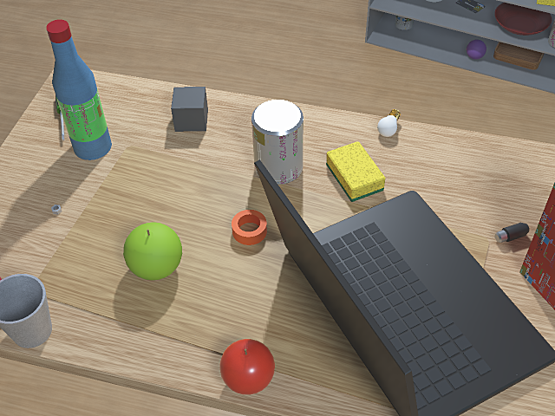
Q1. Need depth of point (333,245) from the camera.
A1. Roughly 41.3 inches

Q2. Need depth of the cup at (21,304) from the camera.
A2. Roughly 38.6 inches

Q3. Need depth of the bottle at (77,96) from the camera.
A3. Roughly 42.7 inches

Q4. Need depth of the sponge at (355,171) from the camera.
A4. Roughly 44.0 inches

